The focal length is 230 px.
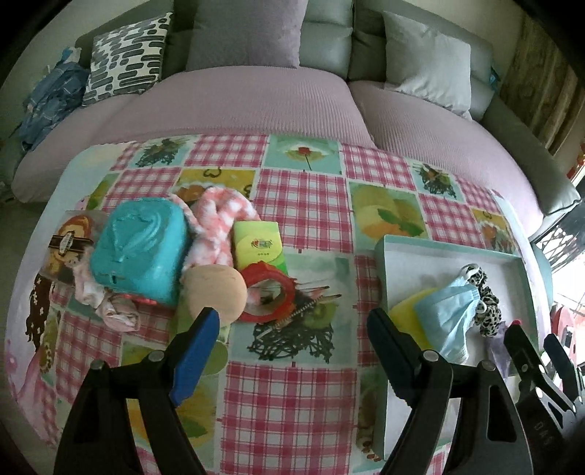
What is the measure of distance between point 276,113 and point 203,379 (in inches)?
18.32

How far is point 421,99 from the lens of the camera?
55.4cm

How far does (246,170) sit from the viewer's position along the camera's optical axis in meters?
0.300

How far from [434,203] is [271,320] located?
30.3cm

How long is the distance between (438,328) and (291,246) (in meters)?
0.173

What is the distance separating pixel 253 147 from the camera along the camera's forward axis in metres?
0.325

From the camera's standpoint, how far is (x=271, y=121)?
383mm

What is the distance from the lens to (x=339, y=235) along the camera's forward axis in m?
0.259

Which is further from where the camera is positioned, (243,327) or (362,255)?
(362,255)

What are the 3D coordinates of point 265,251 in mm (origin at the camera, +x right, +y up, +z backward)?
(-25, 0, -210)

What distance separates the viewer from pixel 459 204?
0.310 meters

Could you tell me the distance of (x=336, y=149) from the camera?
1.106ft

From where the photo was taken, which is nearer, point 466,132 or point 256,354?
point 256,354

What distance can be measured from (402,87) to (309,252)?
2.399ft

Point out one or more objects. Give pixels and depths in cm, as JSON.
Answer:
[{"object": "pink-and-white fluffy cloth", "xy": [216, 227], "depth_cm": 18.0}, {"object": "checked tablecloth", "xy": [300, 204], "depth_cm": 27.7}, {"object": "sofa", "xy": [255, 98], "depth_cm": 42.8}, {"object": "beige round sponge", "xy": [216, 292], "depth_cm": 15.4}, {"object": "teal box", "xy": [140, 249], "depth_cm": 13.9}, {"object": "green-and-yellow pack", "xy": [257, 244], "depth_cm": 21.0}]

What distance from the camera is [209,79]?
1.625 ft

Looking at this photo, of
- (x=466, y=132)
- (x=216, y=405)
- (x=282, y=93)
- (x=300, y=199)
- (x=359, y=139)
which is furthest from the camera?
(x=466, y=132)

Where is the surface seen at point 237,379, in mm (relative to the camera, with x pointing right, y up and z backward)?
(-49, -117, -177)
